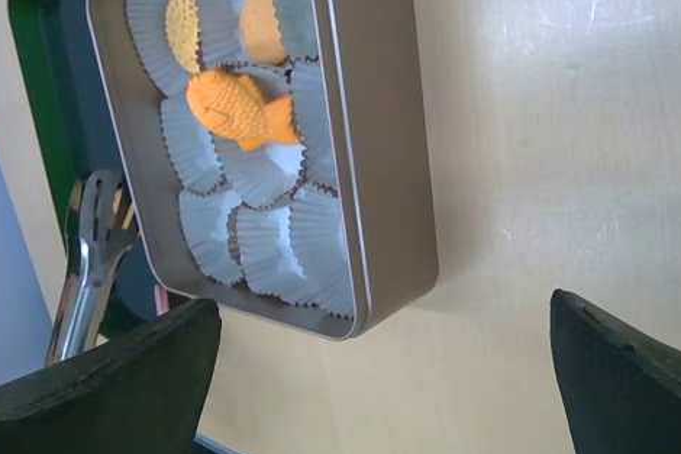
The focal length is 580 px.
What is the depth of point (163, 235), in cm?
36.6
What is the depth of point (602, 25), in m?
0.21
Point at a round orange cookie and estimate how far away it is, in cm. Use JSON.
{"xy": [260, 29], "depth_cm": 29.7}
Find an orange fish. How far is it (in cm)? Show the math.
Pixel: (228, 102)
Edge pixels: (232, 138), (256, 84)
Apparent span = sqrt((256 - 232)^2 + (138 - 84)^2) = 59 px
True span: about 3.2 cm
Distance = focal length * true span / apparent span = 580 * 3.2 / 59 = 31.5 cm
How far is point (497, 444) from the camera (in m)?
0.30
